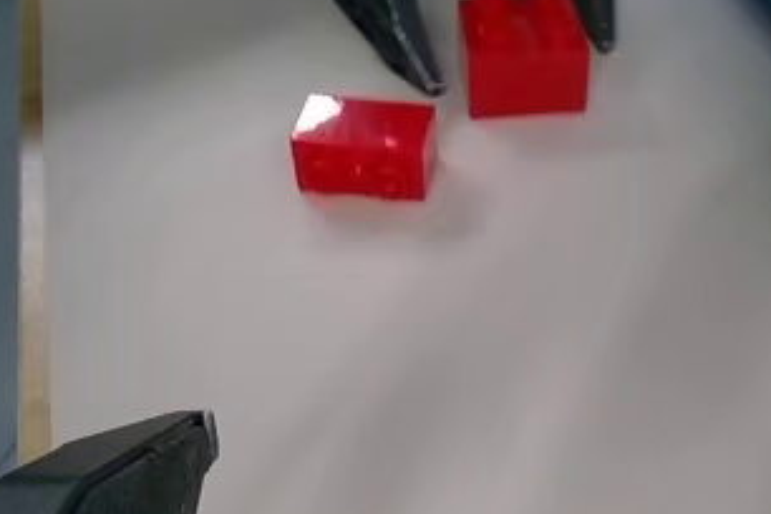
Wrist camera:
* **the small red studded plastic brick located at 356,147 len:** 3.4 cm
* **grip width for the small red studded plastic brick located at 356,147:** 2.2 cm
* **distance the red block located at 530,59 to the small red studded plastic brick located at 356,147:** 5.4 cm
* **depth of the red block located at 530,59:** 25.6 cm
